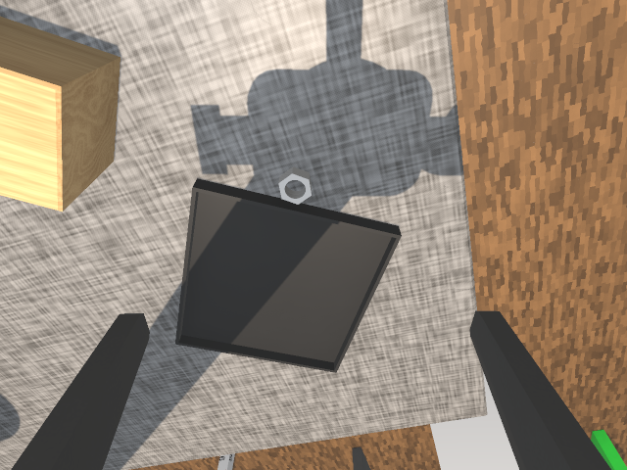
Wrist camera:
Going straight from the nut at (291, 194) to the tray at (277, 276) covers 60 millimeters.
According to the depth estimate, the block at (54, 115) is 144 millimeters from the camera.
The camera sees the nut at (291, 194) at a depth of 217 millimeters.
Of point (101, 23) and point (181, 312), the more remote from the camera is point (181, 312).
